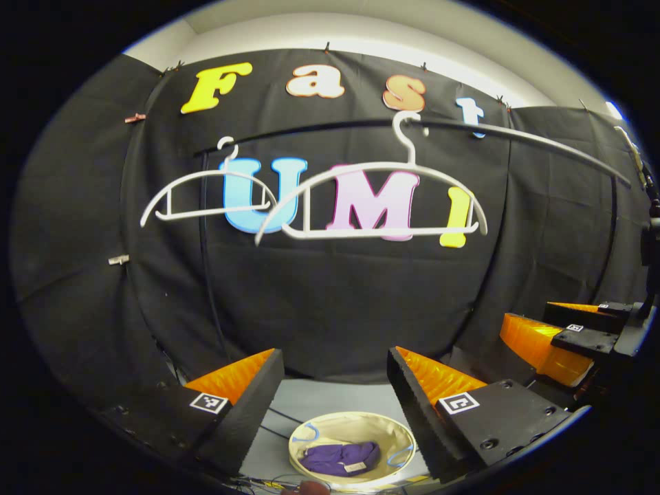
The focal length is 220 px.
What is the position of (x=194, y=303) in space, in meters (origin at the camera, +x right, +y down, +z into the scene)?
(-0.611, 0.280, 0.821)

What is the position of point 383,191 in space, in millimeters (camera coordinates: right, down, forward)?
(193, -230, 752)

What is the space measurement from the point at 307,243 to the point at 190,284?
56.3 cm

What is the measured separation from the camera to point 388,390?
2.964 ft

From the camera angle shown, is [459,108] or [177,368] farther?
[177,368]

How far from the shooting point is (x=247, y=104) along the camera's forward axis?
66.5cm

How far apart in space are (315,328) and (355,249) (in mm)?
407

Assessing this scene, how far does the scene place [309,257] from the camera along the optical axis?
797mm

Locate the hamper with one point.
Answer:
[401, 432]

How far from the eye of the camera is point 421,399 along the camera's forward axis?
0.220 feet

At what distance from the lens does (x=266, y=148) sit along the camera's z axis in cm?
72.0

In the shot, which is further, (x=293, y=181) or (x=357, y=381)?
(x=357, y=381)

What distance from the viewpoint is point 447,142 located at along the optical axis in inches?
29.56

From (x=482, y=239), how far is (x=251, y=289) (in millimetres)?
1051

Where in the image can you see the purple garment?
(339, 458)

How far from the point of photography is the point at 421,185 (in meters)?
0.772

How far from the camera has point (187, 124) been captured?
0.640m

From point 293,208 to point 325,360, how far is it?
2.529ft
